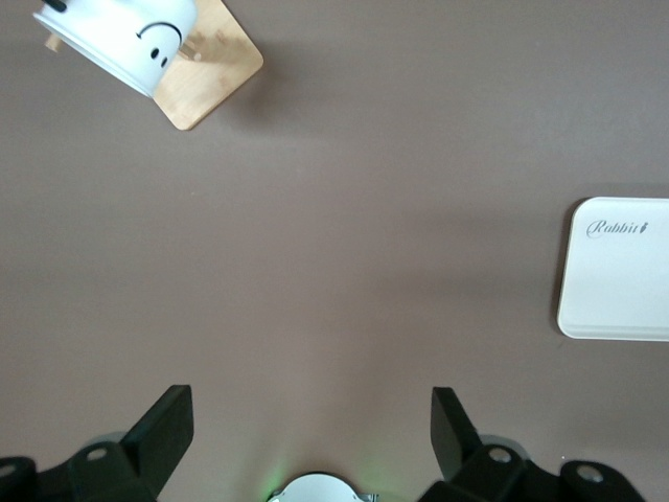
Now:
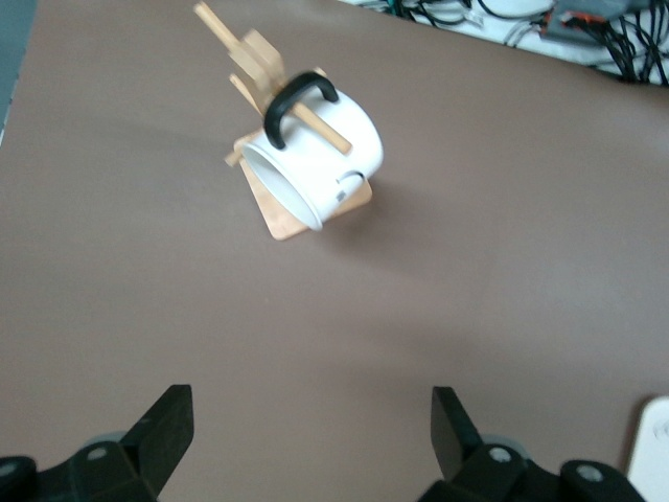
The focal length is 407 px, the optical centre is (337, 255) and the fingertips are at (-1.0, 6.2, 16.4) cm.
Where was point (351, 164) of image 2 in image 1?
[150, 14]
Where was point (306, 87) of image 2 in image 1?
out of view
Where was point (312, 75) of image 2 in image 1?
out of view
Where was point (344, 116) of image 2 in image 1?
out of view
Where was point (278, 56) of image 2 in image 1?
out of view
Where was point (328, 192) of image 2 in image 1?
[137, 52]
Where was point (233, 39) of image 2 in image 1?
out of view
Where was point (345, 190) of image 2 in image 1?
[159, 47]
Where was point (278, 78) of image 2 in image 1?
out of view
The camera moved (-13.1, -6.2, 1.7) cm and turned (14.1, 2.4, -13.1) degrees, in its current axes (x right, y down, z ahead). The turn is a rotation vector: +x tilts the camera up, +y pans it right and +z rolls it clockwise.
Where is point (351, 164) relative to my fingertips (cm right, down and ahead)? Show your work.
Match in image 1: (150, 14)
Lens distortion: small
With the camera's turn undone = (150, 14) rotated by (-14.1, -2.4, 13.1) degrees = (195, 98)
Shift in x = 195 - 351 = -156 px
Pixels from centre = 195 - 337 = -142 px
Depth = (focal length * move right - pixels from centre * move ahead) / shift = (407 * (-13.1) - (-142) * 1.7) / (-156) = (-5331.7 - (-241.4)) / (-156) = -5090.3 / (-156) = 32.6 cm
Right of the camera = (x - centre x) * depth / focal length = (351 - 337) * 32.6 / 407 = 1.1 cm
Down from the camera = (y - centre y) * depth / focal length = (164 - 255) * 32.6 / 407 = -7.3 cm
From the fingertips = (right, down, depth) - fingertips = (1.1, -7.3, 32.6) - (-1.0, 6.2, 16.4) = (2.1, -13.5, 16.2) cm
Would the fingertips close on that exact spot? no
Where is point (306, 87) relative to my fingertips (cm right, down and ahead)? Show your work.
Match in image 1: out of view, so can't triangulate
Depth ≈ 28.4 cm
Right of the camera = (x - centre x) * depth / focal length = (306 - 337) * 28.4 / 407 = -2.2 cm
Down from the camera = (y - centre y) * depth / focal length = (87 - 255) * 28.4 / 407 = -11.7 cm
From the fingertips = (right, down, depth) - fingertips = (-2.2, -11.7, 28.4) - (-1.0, 6.2, 16.4) = (-1.2, -17.9, 12.0) cm
Would the fingertips close on that exact spot? no
